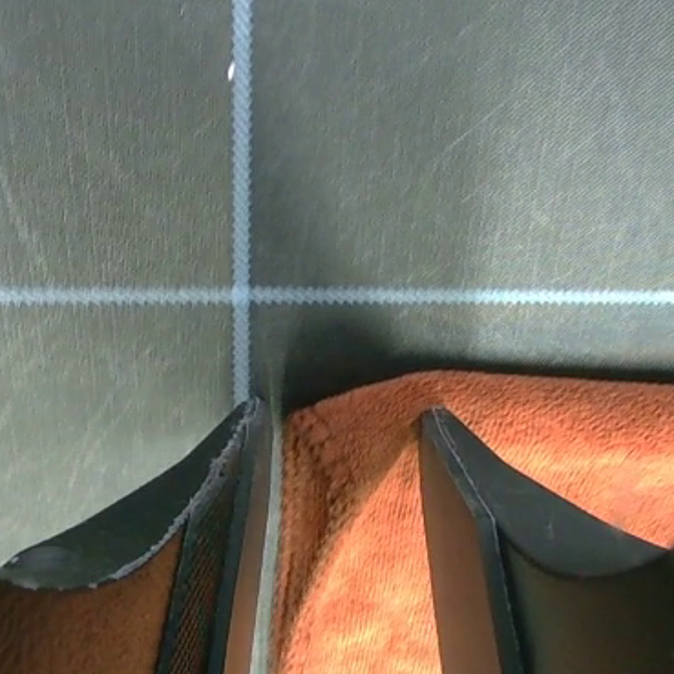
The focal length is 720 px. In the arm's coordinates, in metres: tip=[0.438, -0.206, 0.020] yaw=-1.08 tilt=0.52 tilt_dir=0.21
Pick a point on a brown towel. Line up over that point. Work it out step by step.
Brown towel: at (660, 459)
Where the gripper would land: (342, 418)
Gap right in the image ~ 0.072 m
Gap up in the image ~ -0.014 m
Image right, in the arm's axes = (cos(yaw), sin(yaw)) = (cos(-1.08), sin(-1.08)) = (0.471, -0.882)
Image up, in the arm's axes = (-sin(yaw), cos(yaw)) = (0.882, 0.471)
Move = gap right * image right + gap up * image up = 0.072 * (0.471, -0.882) + (-0.014) * (0.882, 0.471) = (0.022, -0.070) m
New position = tip + move = (0.438, -0.206) + (0.022, -0.070) = (0.460, -0.276) m
Distance to move = sqrt(0.022**2 + (-0.070)**2) = 0.073 m
Lined up before moving (within 0.02 m)? 0.073 >= 0.02, so no
